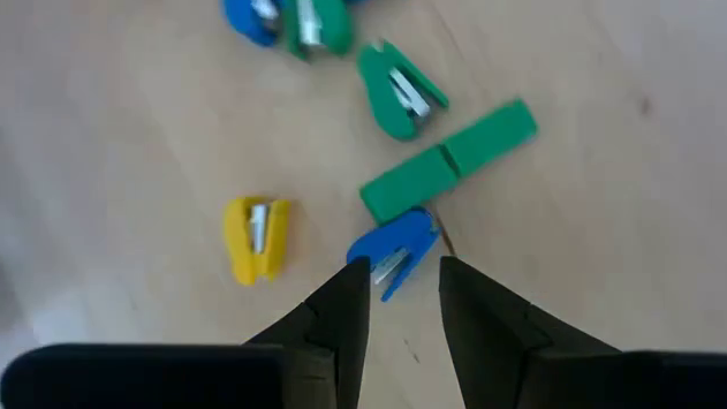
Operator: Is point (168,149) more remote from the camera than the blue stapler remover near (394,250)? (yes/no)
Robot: yes
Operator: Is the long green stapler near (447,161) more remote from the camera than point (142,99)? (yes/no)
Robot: no
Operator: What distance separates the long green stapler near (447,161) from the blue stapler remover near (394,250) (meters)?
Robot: approx. 0.043 meters
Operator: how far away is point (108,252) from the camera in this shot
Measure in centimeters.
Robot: approx. 20.5 centimeters
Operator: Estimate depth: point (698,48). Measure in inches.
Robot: approx. 5.6 inches
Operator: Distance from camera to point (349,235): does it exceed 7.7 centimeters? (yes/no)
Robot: yes
